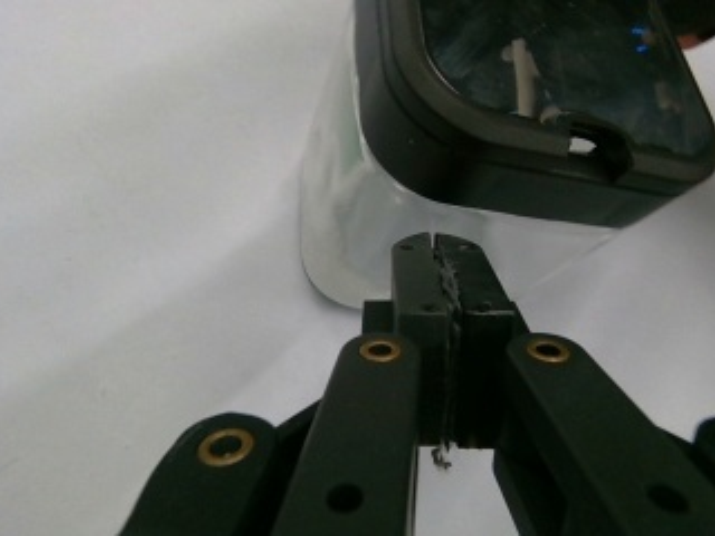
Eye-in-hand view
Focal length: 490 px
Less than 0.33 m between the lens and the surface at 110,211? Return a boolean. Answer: true
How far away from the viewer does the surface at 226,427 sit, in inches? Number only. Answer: 2.5
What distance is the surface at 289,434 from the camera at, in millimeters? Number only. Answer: 68
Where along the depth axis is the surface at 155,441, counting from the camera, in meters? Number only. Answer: 0.121
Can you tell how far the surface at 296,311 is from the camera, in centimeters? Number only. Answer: 14.6
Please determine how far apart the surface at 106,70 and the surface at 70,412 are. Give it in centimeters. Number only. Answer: 11.0
